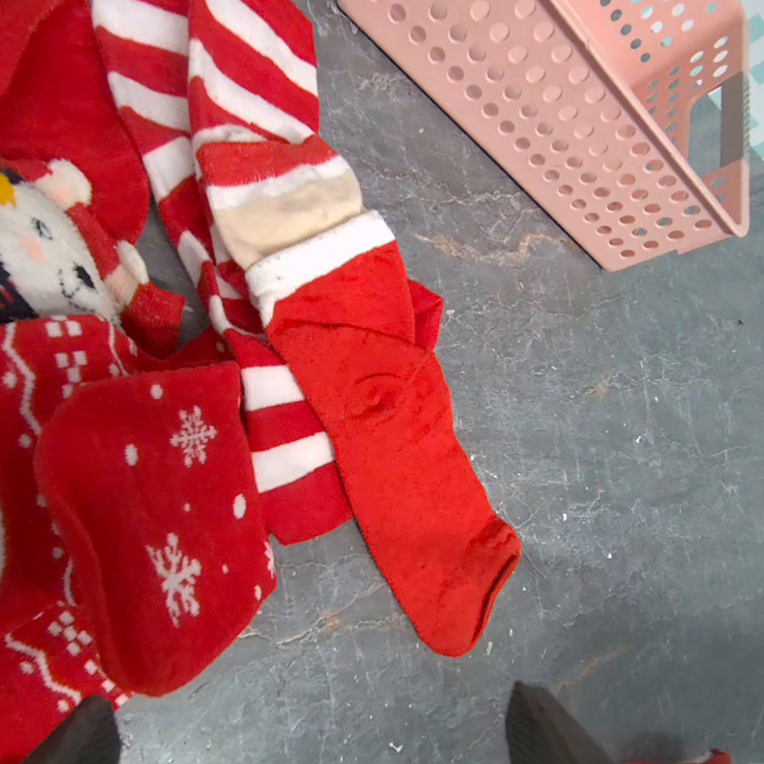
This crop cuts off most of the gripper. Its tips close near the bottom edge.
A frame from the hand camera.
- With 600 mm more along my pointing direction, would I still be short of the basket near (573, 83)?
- no
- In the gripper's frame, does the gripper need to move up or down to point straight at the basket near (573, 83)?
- up
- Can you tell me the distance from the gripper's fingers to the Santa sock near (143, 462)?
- 80 mm
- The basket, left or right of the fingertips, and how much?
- 141 mm to the right
